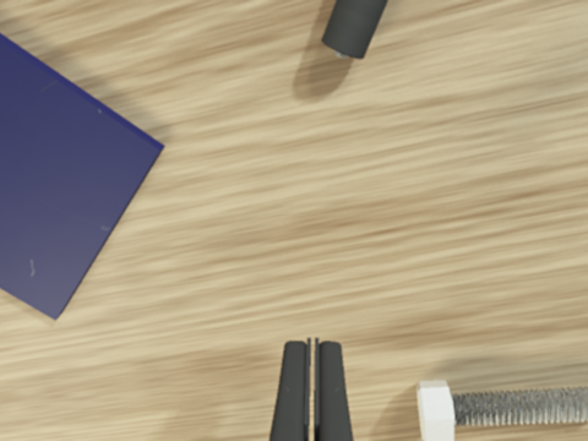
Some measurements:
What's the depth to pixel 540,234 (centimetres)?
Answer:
13.1 centimetres.
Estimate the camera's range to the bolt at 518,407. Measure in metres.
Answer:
0.144 metres.
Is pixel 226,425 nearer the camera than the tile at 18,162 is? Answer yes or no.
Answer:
No.
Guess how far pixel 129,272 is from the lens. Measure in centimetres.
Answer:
15.2 centimetres.
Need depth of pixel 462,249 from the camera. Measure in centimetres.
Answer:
13.6 centimetres.
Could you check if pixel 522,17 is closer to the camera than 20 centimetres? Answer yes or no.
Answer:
Yes.
